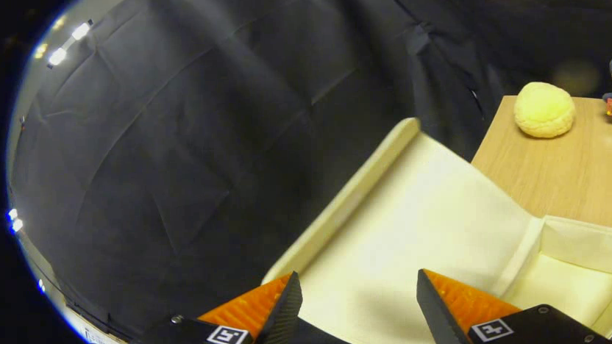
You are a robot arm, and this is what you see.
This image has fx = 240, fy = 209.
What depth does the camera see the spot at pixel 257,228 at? I'd estimate 27.3 inches.
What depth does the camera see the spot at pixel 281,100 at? I'd estimate 26.8 inches.
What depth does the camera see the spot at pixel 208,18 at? I'd estimate 22.3 inches.
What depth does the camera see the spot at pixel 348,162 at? I'd estimate 30.5 inches.
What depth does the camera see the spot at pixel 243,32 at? I'd estimate 24.1 inches.
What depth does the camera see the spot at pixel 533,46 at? I'd estimate 15.2 inches.
